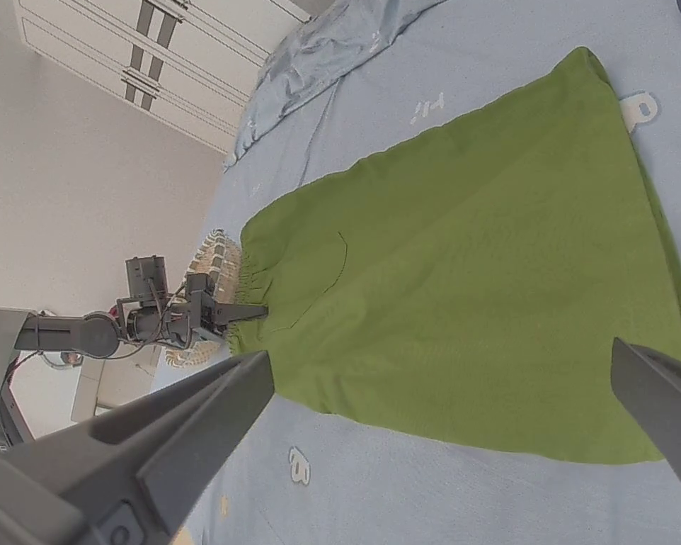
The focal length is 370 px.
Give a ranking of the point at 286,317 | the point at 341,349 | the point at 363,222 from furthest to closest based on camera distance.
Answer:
the point at 286,317 → the point at 363,222 → the point at 341,349

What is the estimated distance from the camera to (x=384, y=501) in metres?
0.274

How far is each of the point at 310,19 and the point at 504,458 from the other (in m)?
1.411

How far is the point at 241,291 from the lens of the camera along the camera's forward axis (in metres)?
0.619

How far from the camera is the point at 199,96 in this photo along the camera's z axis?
6.256ft

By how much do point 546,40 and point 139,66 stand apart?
2.210 meters

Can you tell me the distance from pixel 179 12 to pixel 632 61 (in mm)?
1726

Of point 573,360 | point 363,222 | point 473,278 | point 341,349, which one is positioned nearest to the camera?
point 573,360

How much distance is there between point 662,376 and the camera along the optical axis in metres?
0.059

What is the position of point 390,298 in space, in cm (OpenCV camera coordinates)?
(3.7, 2.0, 28.0)

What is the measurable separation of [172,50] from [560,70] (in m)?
1.925

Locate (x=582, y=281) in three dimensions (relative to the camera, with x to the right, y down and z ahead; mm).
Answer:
(129, 11, 174)

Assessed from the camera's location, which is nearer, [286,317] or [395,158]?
[395,158]

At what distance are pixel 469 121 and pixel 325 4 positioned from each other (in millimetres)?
1278

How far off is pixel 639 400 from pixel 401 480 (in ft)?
0.763

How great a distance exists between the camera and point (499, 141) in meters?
0.250

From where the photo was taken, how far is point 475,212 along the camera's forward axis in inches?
9.57

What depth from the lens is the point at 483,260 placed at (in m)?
0.229

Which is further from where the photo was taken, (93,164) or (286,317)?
(93,164)

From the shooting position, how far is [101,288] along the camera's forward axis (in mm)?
2851

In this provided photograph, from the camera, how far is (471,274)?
23.4 centimetres

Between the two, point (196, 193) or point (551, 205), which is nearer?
point (551, 205)

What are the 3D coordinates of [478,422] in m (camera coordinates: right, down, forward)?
(0.072, 0.087, 0.195)
